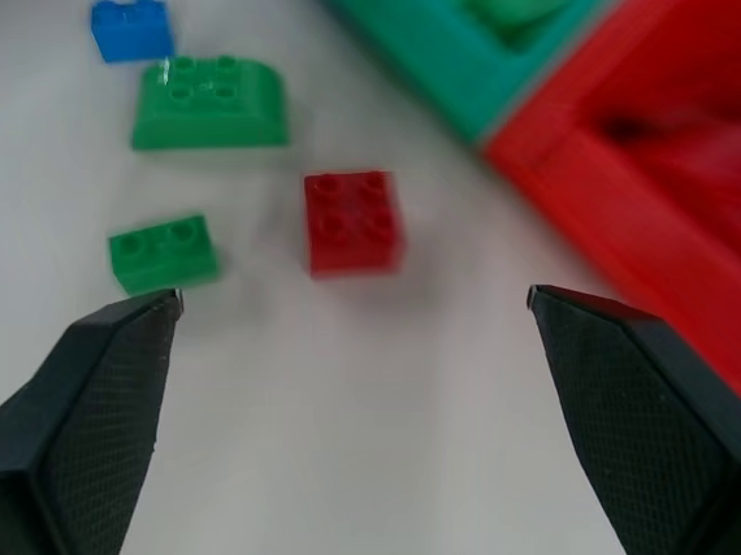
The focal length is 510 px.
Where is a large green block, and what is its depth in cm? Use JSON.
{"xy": [475, 22], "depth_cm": 17.9}
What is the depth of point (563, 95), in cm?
16.0
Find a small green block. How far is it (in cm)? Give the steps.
Location: (172, 255)
Edge pixels: (113, 270), (212, 245)
Size in pixels = √((212 − 113)² + (270 − 245)²) = 102 px
True size ≈ 3.1 cm
Depth = focal length × true size ÷ size in pixels = 510 × 3.1 ÷ 102 = 15.5 cm
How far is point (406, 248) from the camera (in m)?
0.19
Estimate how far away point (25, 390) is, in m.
0.06
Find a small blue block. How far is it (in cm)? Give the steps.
Location: (130, 31)
Edge pixels: (93, 32), (169, 25)
Size in pixels = √((169 − 93)² + (32 − 25)²) = 76 px
True size ≈ 3.1 cm
Depth = focal length × true size ÷ size in pixels = 510 × 3.1 ÷ 76 = 20.8 cm
